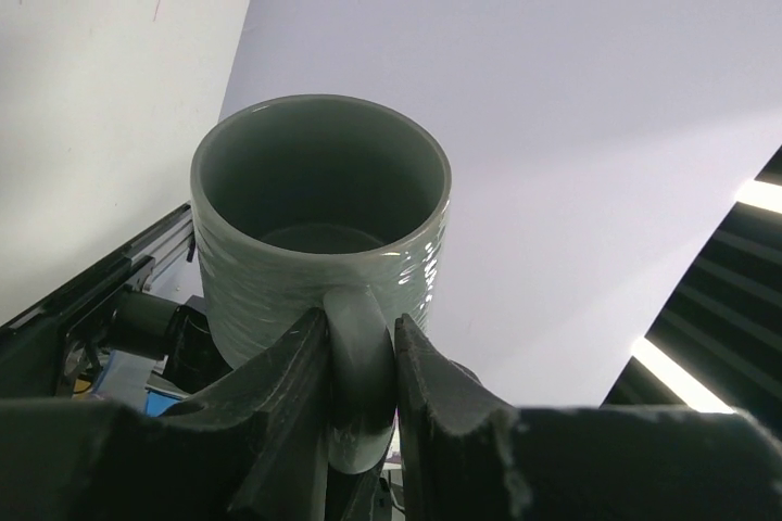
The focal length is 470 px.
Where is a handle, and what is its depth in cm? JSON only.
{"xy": [362, 415], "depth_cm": 12.2}
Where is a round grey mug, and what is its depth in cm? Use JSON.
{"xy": [320, 170], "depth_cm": 20.2}
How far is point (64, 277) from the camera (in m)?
0.349
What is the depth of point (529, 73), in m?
0.736
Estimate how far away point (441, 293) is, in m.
0.893
